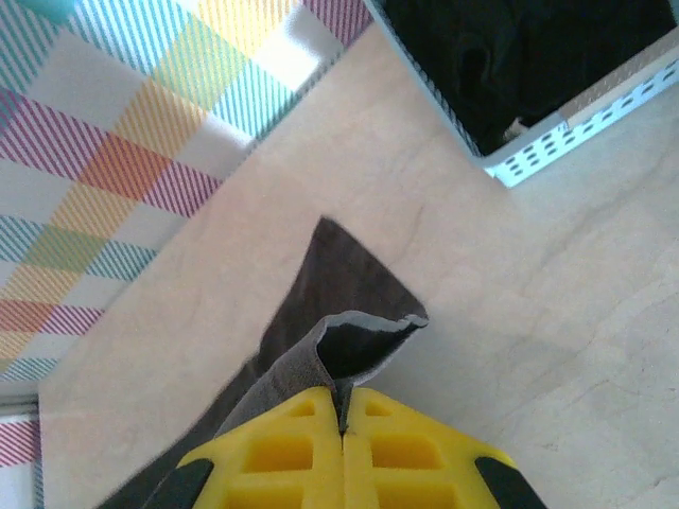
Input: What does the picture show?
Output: A yellow gripper holds a piece of dark grey fabric over a pale marbled surface, with a colourful checked cloth and a light-coloured basket of dark fabric nearby.
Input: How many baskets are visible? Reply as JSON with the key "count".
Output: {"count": 1}
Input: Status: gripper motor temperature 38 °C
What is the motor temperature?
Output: The gripper motor temperature is 38 °C.
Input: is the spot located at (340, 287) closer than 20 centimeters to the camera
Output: No.
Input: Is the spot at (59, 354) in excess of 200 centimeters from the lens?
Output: No.
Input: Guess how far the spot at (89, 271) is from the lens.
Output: Approx. 67.1 centimeters.
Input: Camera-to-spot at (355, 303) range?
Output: Approx. 44.0 centimeters.
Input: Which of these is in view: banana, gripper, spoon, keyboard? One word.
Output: Gripper
